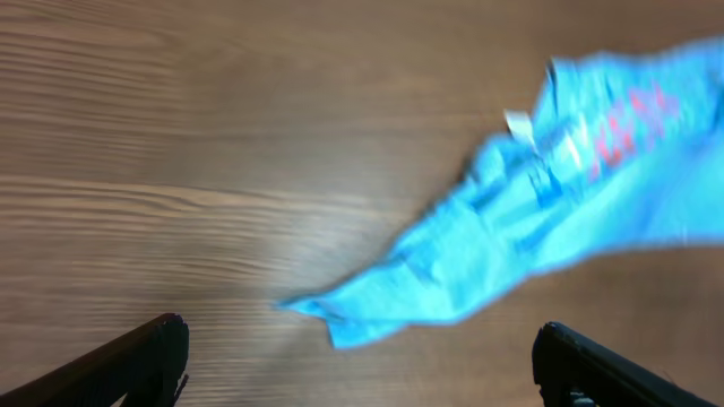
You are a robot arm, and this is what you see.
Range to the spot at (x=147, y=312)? Roughly 9.7 in
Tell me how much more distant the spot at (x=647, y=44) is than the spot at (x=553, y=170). Roughly 3.4 in
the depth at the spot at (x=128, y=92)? Roughly 10.7 in
